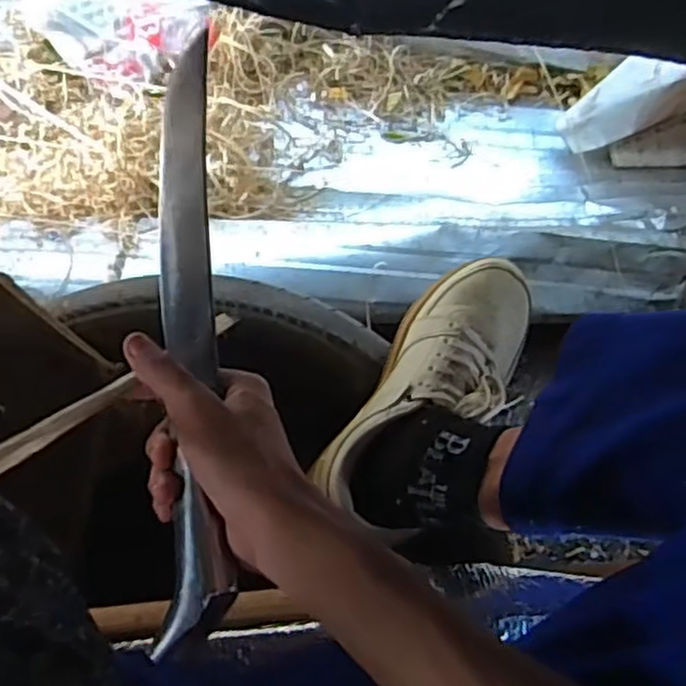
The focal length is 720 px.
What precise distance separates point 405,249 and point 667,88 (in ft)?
1.185

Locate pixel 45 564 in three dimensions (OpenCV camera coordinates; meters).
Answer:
(-0.157, 0.117, 0.381)

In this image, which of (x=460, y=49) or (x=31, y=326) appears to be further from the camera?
(x=460, y=49)

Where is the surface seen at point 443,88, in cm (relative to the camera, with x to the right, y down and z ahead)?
(14.6, -37.0, 104.8)

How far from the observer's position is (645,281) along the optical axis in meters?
0.942

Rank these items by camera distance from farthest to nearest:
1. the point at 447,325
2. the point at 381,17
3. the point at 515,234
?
the point at 515,234
the point at 447,325
the point at 381,17

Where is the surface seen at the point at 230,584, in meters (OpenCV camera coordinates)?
(-0.054, 0.117, 0.350)

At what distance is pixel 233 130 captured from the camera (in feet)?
3.114

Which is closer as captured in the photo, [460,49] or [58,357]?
[58,357]

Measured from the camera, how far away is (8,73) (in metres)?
0.922

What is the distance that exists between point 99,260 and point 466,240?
45.9 cm

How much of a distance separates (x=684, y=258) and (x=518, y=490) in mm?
613

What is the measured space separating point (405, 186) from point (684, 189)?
15.07 inches

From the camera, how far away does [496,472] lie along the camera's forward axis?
0.461m

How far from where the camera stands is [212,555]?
0.347m

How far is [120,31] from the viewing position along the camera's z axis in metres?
0.905

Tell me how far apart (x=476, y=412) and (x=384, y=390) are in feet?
0.246

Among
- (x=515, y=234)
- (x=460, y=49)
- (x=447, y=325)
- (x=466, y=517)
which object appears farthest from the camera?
(x=460, y=49)

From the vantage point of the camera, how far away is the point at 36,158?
0.928 metres

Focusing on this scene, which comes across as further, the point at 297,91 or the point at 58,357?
the point at 297,91

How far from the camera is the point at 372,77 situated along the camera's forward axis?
1012 millimetres

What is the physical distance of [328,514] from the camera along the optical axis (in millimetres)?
332

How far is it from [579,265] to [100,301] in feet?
1.960
